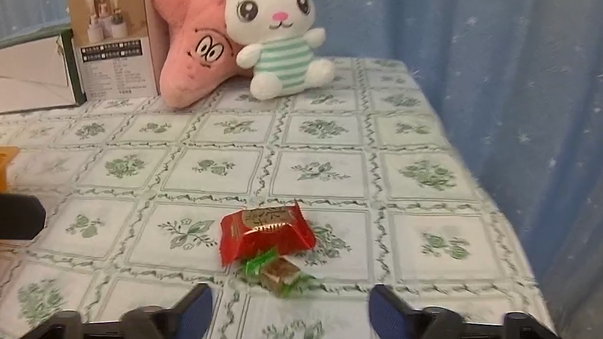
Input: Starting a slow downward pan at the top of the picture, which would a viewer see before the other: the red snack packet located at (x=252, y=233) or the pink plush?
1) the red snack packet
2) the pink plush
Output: 2) the pink plush
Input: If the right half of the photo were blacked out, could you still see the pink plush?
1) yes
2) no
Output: 1) yes
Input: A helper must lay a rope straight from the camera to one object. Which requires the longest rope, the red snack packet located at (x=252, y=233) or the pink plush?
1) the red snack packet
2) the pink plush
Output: 2) the pink plush
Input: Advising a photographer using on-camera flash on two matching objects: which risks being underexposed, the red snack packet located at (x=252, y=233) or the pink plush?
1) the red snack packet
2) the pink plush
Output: 2) the pink plush
